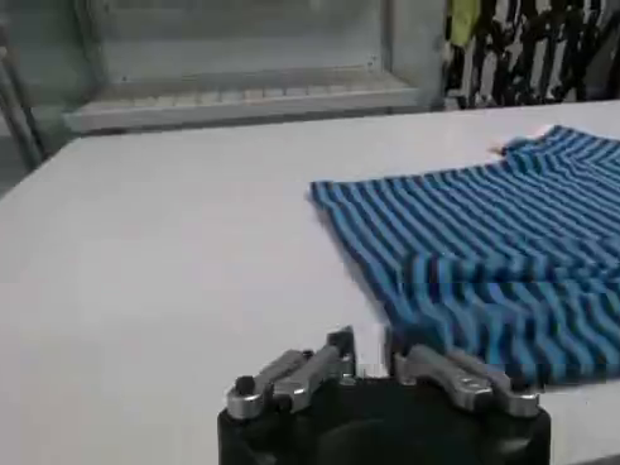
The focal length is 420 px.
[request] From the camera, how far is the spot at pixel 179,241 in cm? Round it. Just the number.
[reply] 38
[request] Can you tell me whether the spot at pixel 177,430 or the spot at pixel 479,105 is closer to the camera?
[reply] spot at pixel 177,430
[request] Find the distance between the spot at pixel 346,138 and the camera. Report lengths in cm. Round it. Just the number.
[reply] 60
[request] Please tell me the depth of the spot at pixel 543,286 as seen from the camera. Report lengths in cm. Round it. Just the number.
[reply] 28
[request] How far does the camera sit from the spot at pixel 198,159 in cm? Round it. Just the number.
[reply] 56
